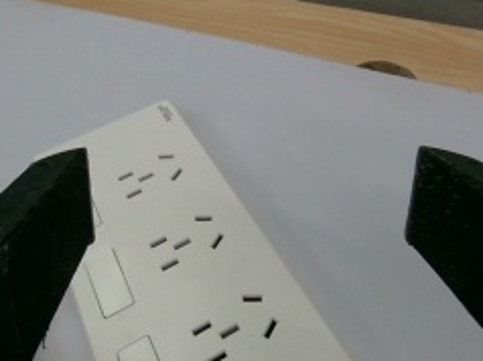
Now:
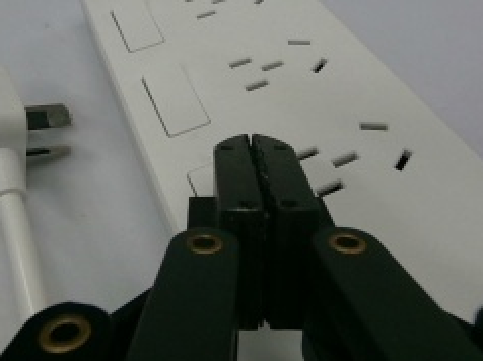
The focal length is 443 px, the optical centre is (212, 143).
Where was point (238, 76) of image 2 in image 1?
[156, 255]
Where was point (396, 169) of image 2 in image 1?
[265, 337]
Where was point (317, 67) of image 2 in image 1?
[215, 244]
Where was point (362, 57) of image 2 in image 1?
[249, 231]
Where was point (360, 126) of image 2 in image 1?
[242, 299]
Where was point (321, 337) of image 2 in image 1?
on the gripper
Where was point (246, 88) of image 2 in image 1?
[162, 267]
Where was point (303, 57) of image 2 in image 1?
[205, 234]
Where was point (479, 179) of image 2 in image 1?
[322, 342]
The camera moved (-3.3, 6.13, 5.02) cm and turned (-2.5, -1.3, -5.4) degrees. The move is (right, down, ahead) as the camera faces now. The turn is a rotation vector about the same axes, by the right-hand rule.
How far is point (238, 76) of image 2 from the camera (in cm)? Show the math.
Same point in image 1: (156, 255)
Lens distortion: small
With the camera's turn undone = (156, 255) rotated by (2.5, 1.3, 5.4) degrees = (157, 229)
Parallax in y = 229 - 76 = 153 px
Pixels from centre = 229 - 143 = 86 px
Depth = (focal length * move down - pixels from centre * move ahead) / parallax = (443 * 6.13 - 86 * 5.02) / 153 = (2715.59 - 431.72) / 153 = 2283.87 / 153 = 14.9 cm
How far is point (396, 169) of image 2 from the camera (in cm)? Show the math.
Same point in image 1: (265, 337)
Lens distortion: small
With the camera's turn undone = (265, 337) rotated by (2.5, 1.3, 5.4) degrees = (257, 319)
Parallax in y = 319 - 169 = 150 px
Pixels from centre = 319 - 143 = 176 px
Depth = (focal length * move down - pixels from centre * move ahead) / parallax = (443 * 6.13 - 176 * 5.02) / 150 = (2715.59 - 883.52) / 150 = 1832.07 / 150 = 12.2 cm
